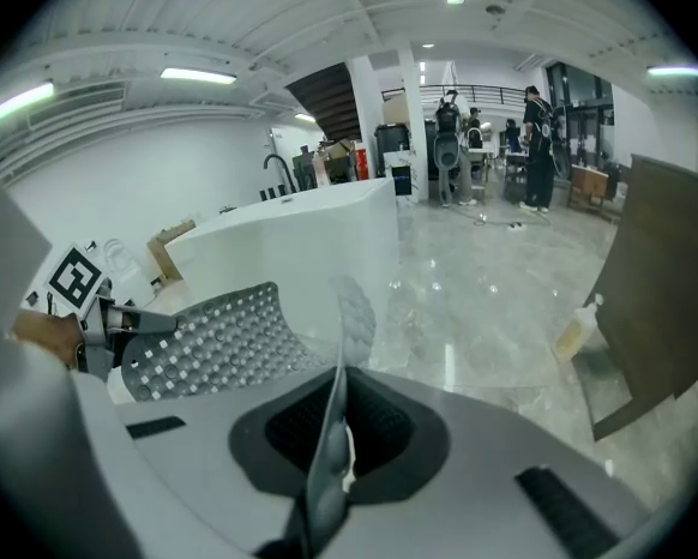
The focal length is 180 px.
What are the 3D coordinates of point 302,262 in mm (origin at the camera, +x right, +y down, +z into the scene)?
(-146, -55, 556)

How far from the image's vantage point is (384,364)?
647 millimetres

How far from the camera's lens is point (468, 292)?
2.839ft

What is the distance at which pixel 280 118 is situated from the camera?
3.839 metres

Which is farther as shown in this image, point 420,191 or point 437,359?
point 420,191

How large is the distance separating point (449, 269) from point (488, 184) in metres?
2.789

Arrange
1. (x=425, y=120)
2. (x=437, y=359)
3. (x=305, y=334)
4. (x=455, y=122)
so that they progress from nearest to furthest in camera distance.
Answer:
(x=437, y=359) → (x=305, y=334) → (x=455, y=122) → (x=425, y=120)

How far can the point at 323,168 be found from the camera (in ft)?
3.304

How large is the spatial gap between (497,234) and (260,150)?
4989mm

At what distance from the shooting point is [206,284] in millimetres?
941

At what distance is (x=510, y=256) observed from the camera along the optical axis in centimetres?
105.0

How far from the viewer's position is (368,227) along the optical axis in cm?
50.9

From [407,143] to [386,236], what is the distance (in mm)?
2881

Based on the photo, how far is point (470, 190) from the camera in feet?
7.151

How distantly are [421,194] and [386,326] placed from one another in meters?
2.529

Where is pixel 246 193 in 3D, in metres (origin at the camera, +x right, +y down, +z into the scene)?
(-2.287, -1.909, 3.480)

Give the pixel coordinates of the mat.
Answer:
(209, 336)

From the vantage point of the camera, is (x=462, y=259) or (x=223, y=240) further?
(x=462, y=259)
